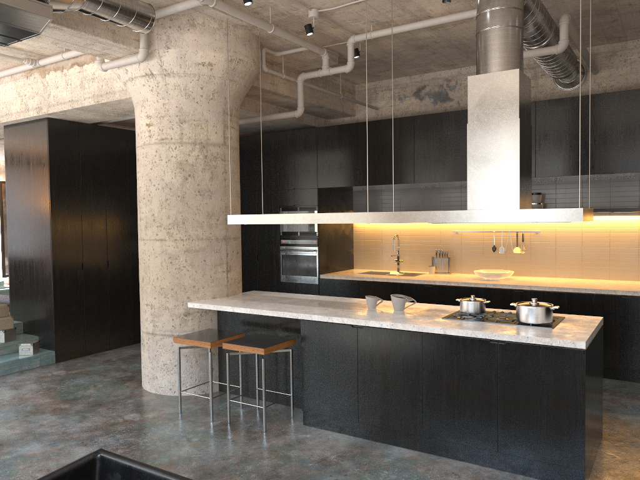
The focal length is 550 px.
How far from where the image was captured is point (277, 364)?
206 inches

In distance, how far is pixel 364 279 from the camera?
24.5 ft

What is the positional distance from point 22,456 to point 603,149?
6.04 meters

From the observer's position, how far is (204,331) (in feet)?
17.1

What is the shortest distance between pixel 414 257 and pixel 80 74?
4.95 meters

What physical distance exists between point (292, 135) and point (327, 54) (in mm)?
1945

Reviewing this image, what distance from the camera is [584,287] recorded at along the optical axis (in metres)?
6.11

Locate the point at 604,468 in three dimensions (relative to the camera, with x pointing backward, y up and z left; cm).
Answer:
(-381, -157, -196)

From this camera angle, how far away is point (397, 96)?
26.8 ft

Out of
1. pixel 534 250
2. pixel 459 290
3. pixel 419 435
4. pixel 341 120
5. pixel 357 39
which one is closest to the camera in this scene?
pixel 419 435

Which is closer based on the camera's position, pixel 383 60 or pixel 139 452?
pixel 139 452

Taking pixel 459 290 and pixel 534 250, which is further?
pixel 534 250

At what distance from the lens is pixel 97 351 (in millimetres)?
7349

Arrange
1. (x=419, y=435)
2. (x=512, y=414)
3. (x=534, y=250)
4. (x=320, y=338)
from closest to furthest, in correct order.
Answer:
(x=512, y=414), (x=419, y=435), (x=320, y=338), (x=534, y=250)

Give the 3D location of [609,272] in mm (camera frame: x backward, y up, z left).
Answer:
(-6742, -392, -3524)

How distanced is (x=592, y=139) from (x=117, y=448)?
214 inches

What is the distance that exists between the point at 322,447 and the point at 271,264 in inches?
169

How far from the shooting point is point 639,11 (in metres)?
5.60

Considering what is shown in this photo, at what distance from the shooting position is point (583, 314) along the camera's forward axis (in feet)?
19.7

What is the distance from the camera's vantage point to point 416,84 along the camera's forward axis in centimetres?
800

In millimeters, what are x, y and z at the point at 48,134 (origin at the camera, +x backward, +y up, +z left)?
(-6743, 1281, 3304)

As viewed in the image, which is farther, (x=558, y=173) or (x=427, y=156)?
(x=427, y=156)

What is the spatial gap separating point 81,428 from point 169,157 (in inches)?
101
